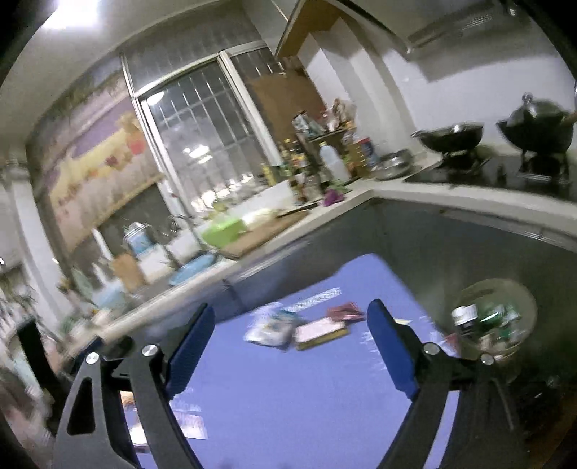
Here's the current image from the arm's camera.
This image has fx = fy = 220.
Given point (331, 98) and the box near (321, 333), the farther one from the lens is point (331, 98).
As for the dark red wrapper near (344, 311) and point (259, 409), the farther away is the dark red wrapper near (344, 311).
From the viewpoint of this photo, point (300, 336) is 46.4 cm away.
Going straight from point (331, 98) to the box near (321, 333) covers 139.2 cm.
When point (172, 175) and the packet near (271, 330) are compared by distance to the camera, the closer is the packet near (271, 330).
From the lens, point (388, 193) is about 80.5 cm away.
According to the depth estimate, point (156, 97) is 116.1 cm from the camera.
